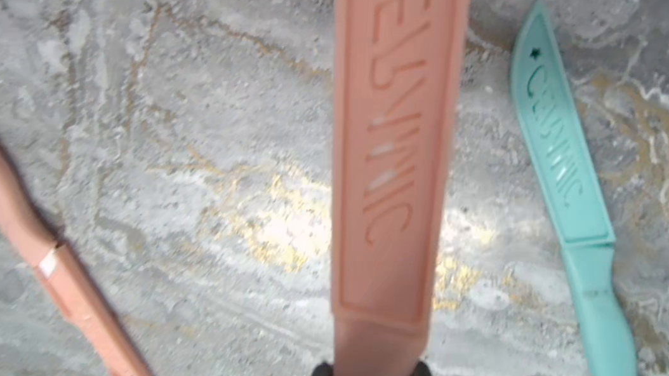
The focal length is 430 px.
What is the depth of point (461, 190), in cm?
16.9
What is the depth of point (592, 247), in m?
0.161
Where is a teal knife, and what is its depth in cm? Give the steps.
Position in the image: (543, 102)
Edge pixels: (555, 230), (608, 215)
Size in the image = sqrt((608 - 555)^2 + (230 - 215)^2) = 55 px
Physical size ≈ 2.0 cm
Depth = focal length * physical size / size in the image = 430 * 2.0 / 55 = 15.6 cm
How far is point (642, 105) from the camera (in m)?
0.151
